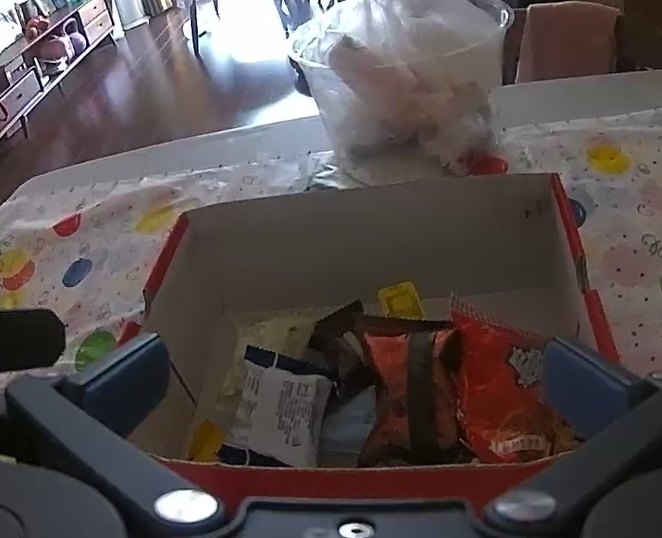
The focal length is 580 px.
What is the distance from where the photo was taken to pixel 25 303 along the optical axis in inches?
22.47

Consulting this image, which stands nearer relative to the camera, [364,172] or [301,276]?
[301,276]

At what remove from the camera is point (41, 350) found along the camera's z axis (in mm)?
175

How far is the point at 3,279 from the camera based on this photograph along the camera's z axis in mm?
609

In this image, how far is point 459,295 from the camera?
45.2 centimetres

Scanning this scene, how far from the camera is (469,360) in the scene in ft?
1.003

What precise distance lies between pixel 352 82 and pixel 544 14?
0.494 m

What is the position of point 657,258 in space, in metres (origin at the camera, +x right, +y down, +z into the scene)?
(0.271, -0.003, 0.427)

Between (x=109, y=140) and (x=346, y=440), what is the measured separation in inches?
113.08

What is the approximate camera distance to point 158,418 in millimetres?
364

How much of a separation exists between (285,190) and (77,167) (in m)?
0.380

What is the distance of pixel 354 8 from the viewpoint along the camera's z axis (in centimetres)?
50.4

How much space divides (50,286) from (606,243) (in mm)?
560

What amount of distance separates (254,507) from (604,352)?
243 millimetres

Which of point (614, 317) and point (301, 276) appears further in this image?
point (301, 276)

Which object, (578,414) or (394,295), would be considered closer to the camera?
(578,414)

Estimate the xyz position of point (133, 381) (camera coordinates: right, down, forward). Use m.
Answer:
(-0.041, 0.024, 0.114)

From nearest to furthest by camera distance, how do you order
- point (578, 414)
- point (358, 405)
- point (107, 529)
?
point (107, 529) < point (578, 414) < point (358, 405)

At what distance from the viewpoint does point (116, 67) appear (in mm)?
3862

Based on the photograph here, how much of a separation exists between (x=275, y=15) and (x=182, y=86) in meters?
1.042

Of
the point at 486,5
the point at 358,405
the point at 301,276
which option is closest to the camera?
the point at 358,405

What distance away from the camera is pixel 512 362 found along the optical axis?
0.292 meters

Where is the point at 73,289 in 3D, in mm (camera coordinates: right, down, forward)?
(-273, 27, 572)
